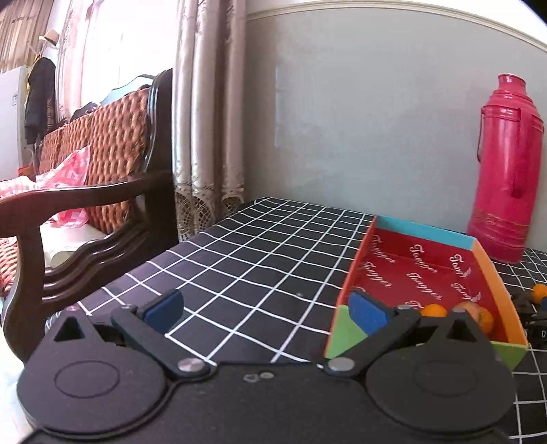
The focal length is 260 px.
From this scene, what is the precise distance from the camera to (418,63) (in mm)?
406

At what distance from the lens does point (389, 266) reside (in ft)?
1.054

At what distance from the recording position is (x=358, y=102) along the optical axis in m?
0.509

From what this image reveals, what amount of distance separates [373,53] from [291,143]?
1.027ft

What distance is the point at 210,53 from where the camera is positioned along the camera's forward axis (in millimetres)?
486

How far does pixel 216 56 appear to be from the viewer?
1.652 ft

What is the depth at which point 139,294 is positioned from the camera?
0.256m

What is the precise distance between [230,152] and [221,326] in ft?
1.561

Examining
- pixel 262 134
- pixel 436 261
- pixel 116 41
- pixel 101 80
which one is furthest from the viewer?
pixel 101 80

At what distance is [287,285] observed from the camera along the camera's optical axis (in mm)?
286

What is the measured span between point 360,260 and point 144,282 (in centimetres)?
24.8

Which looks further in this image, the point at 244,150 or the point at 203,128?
the point at 244,150

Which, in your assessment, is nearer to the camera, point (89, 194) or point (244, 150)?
point (89, 194)

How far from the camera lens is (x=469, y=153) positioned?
0.416 m

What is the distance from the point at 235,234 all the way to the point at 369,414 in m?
0.387

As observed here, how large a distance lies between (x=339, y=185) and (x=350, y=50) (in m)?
0.341

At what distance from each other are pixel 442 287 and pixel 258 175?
1.760ft

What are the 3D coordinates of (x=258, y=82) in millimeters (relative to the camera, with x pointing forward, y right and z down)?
(602, -25, -398)

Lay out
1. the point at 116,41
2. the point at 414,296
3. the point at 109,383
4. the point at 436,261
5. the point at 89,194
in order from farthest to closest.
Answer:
the point at 116,41 > the point at 89,194 > the point at 436,261 > the point at 414,296 > the point at 109,383

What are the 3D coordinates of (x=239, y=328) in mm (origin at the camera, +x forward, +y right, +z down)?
(219, -27, 88)

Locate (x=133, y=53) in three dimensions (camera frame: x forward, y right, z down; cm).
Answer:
(87.9, -64.9, -85.9)

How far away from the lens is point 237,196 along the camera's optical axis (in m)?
0.649

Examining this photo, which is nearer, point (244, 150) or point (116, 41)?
point (244, 150)
